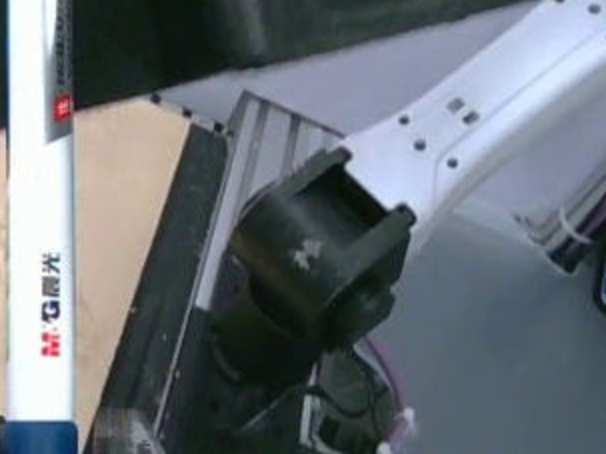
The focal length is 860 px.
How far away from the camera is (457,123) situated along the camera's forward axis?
467 millimetres

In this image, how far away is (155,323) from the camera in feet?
1.769

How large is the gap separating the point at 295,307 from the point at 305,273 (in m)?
0.019

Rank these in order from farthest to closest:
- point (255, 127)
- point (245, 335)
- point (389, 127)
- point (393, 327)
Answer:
point (255, 127)
point (393, 327)
point (245, 335)
point (389, 127)

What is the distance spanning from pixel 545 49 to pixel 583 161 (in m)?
0.303

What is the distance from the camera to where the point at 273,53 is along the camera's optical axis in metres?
0.116

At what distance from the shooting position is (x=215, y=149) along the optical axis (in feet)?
2.308

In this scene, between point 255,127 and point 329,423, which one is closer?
point 329,423

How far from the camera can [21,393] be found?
0.114 m

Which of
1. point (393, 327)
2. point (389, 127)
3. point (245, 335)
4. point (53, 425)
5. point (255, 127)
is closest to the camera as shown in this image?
point (53, 425)

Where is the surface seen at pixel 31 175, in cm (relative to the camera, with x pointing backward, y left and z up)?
(-12.2, 4.0, 0.8)

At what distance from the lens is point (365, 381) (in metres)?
0.553

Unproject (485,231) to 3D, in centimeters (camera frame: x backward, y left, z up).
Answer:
(-77.8, -14.8, -0.5)

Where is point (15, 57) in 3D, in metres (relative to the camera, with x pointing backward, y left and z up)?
(-0.127, 0.044, 0.026)

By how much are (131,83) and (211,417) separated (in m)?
0.344

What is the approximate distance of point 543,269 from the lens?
0.776 meters

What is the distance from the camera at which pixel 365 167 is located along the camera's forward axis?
1.498ft

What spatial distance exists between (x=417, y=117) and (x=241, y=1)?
0.362 m

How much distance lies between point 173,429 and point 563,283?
41.2 centimetres

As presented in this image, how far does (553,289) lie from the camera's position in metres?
0.758

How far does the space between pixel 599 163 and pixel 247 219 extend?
0.415 meters

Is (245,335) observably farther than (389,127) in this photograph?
Yes

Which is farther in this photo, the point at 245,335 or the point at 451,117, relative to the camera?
the point at 245,335
